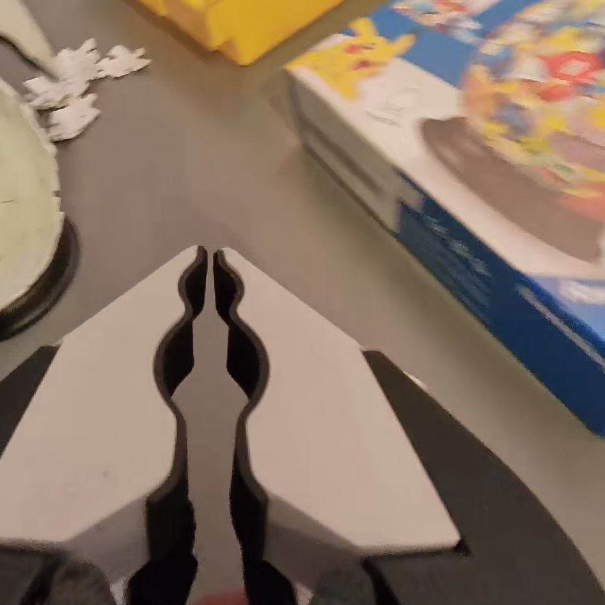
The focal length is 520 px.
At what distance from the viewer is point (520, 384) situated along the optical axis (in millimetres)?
207

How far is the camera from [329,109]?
226 mm

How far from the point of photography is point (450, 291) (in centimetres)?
22.8

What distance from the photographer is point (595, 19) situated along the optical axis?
220 mm

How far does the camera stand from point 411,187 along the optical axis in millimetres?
204

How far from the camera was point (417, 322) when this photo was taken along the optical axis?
0.22 metres

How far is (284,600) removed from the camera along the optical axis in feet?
0.58

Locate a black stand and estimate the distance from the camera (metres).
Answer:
[22, 301], 0.244 metres

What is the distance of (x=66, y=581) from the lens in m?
0.06
